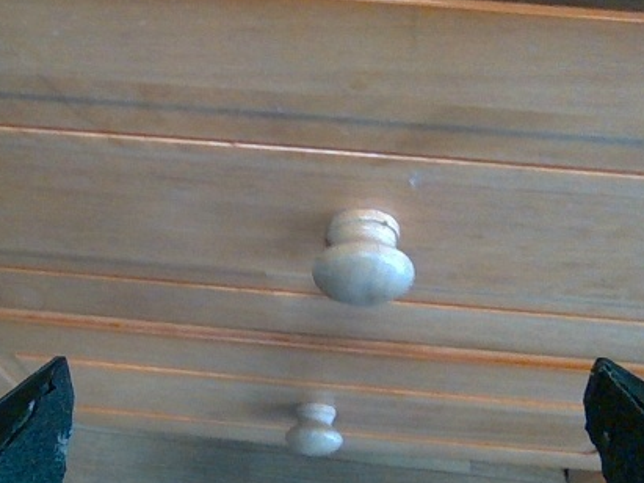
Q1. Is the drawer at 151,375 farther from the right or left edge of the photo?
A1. Right

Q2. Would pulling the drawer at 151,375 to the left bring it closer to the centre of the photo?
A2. No

